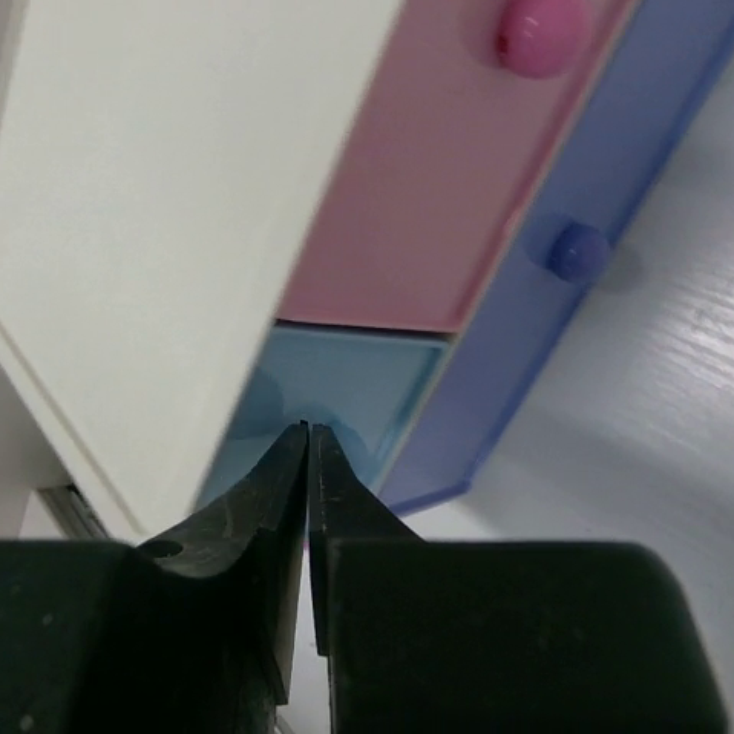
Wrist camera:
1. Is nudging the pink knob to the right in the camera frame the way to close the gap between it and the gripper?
No
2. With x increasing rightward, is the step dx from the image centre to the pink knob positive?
Yes
